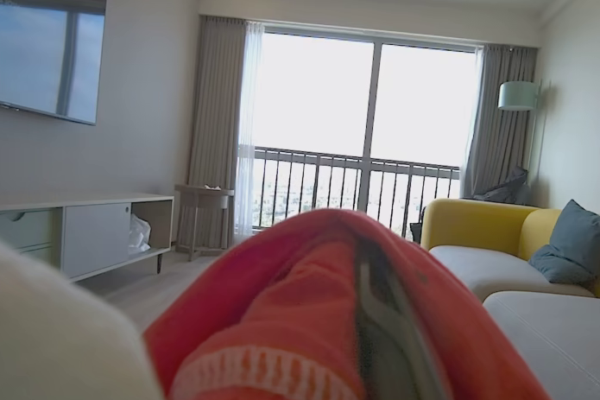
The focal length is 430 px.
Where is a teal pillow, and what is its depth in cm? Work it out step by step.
Pixel: (568, 260)
Endpoints: (555, 283), (598, 216)
Size in pixels = √((598 − 555)² + (283 − 216)²) = 80 px
Actual size ≈ 32.3 cm
Depth = focal length × actual size / size in pixels = 430 × 32.3 / 80 = 173.6 cm
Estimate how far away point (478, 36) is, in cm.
352.0
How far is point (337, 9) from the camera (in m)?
3.614
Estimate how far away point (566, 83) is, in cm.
292.6
